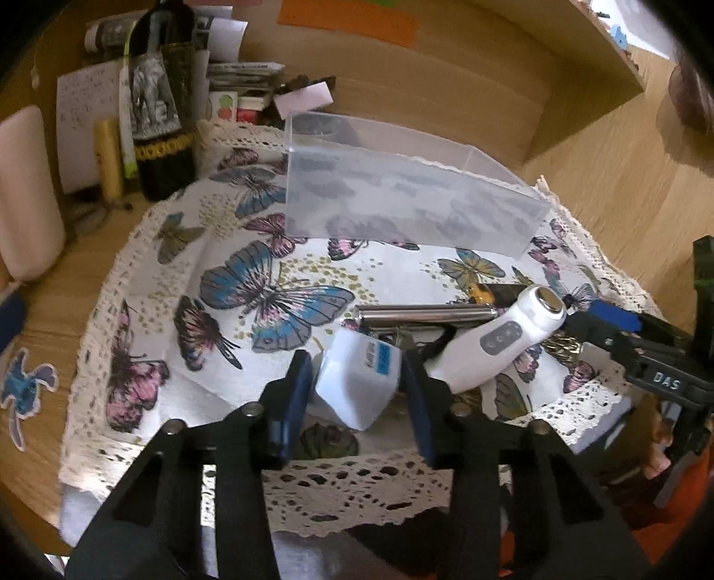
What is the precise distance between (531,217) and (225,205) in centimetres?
29.4

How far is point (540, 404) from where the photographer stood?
140 millimetres

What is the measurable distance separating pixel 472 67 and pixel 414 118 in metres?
0.153

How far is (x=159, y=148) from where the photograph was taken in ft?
0.606

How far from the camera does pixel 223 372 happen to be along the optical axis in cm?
11.9

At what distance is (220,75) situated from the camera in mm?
200

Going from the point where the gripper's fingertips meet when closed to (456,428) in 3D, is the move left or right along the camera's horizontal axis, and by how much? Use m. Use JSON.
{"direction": "right", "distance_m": 0.030}

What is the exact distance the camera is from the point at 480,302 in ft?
0.628

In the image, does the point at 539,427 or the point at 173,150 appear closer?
the point at 539,427

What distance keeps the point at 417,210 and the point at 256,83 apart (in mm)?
233

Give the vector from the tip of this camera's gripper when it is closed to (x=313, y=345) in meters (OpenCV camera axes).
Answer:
(-0.023, -0.004, 0.014)

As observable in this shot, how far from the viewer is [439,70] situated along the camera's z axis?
1.083 feet

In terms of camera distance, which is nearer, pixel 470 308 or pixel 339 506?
pixel 339 506

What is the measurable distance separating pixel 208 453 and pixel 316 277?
0.134 m

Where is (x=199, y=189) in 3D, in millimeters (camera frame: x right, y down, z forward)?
(-155, -97, 225)

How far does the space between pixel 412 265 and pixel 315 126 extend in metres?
0.205

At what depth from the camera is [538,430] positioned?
62 millimetres

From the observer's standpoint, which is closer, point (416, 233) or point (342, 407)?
point (342, 407)

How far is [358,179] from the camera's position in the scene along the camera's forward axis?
17.8 centimetres

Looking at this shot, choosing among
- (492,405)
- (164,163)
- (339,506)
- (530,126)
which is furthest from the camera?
(530,126)

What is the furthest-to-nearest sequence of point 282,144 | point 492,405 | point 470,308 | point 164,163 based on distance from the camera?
point 282,144 > point 164,163 > point 470,308 > point 492,405

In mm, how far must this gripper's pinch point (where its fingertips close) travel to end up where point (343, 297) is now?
54

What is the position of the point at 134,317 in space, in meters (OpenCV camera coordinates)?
(-0.130, 0.017, 0.120)

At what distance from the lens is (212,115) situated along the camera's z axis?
23.7 cm

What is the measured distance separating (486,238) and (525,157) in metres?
0.399

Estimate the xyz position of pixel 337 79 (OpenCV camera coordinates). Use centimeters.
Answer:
(-3.0, -31.7, 32.7)

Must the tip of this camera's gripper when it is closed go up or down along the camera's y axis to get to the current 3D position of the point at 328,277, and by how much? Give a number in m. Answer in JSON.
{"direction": "up", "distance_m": 0.042}
